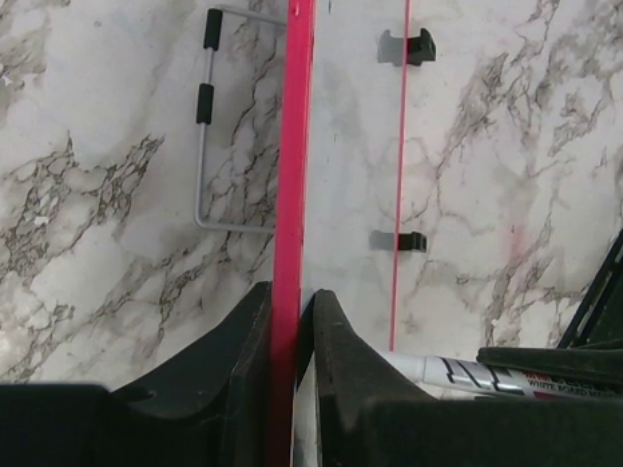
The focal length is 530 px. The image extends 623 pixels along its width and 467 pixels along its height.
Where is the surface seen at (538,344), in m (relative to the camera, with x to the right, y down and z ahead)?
(0.204, 0.100, 0.468)

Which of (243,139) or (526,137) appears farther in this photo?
(526,137)

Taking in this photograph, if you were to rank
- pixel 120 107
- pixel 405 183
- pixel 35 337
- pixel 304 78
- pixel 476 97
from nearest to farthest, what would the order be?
pixel 304 78
pixel 35 337
pixel 120 107
pixel 405 183
pixel 476 97

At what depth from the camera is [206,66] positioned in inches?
14.16

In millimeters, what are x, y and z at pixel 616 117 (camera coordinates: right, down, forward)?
(300, -114, 510)

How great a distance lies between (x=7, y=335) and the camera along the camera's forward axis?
0.313m

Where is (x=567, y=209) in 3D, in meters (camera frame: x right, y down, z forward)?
(0.238, -0.022, 0.483)

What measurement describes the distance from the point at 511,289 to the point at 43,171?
37.7 centimetres

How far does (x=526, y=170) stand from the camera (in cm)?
46.5

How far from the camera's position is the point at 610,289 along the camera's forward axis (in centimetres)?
50.2

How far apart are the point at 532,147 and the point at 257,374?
436 mm

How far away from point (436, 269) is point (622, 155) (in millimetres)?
245

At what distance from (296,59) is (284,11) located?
28.6 centimetres

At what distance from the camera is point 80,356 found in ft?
1.075

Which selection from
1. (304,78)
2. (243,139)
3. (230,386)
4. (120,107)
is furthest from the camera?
(243,139)

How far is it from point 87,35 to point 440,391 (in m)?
0.303

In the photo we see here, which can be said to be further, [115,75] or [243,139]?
[243,139]

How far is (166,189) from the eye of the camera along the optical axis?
13.75 inches

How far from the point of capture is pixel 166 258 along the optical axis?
1.143 feet

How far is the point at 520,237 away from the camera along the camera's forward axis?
46.2cm

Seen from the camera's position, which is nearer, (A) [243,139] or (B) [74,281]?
(B) [74,281]

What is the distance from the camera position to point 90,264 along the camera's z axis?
1.085ft

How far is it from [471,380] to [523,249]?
1.068 ft
